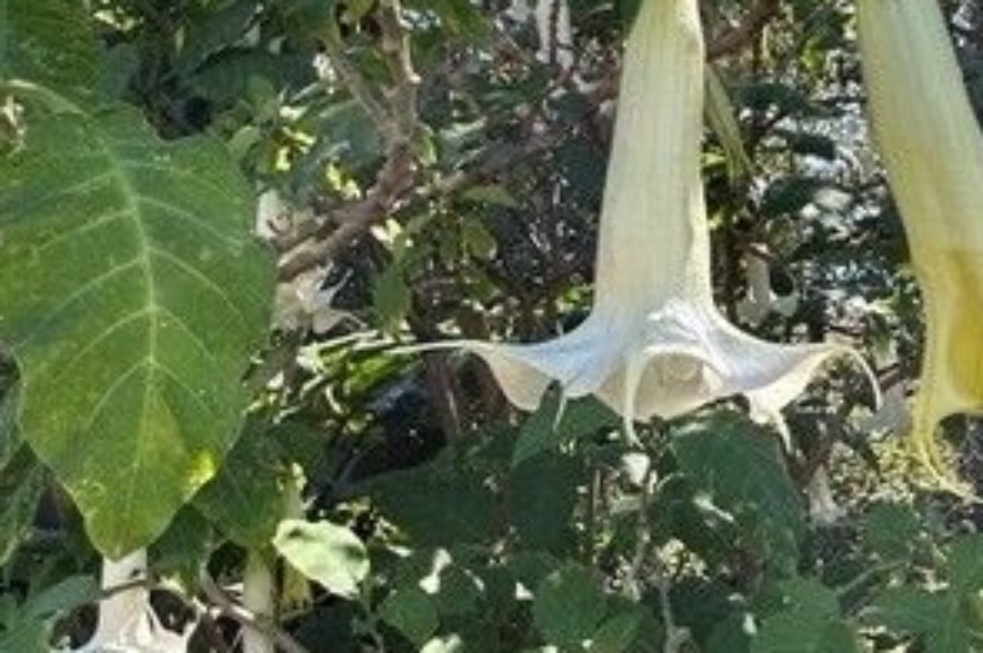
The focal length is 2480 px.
Query: Find the distance between the white trumpet flower seen at (658, 251) and the camera. Report lengths in mm.
Result: about 1112 mm
Query: please estimate depth for the flower trumpet bell seen at (958, 238)
Report lengths in mm.
Result: about 1043 mm
Query: What's the z-distance of the green leaf seen at (124, 311) from the camera in mm?
Result: about 963 mm
Query: What is the depth value of point (618, 294) in mm?
Result: about 1115 mm
